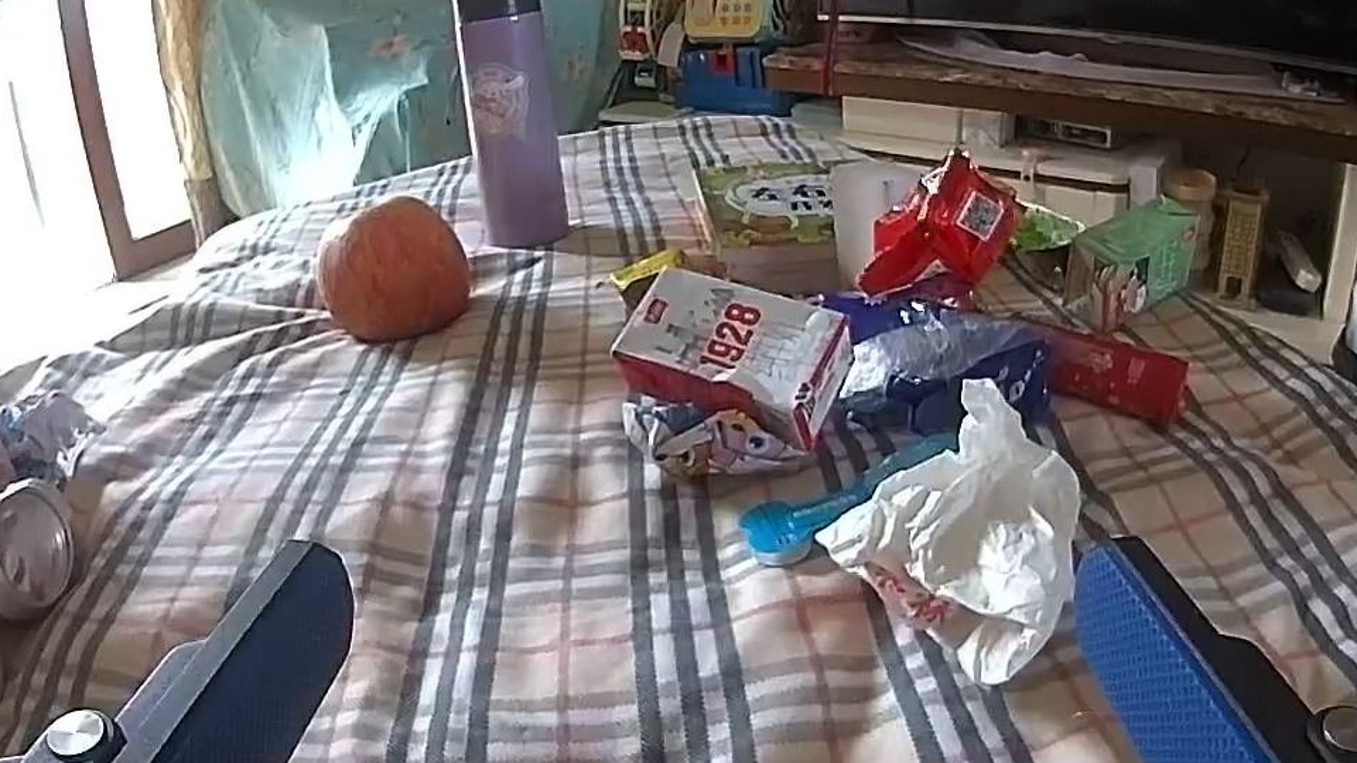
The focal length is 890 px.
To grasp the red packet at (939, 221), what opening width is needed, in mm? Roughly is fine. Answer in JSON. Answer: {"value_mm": 70}
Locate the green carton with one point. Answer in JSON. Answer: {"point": [1130, 256]}
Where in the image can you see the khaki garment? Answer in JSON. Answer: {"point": null}
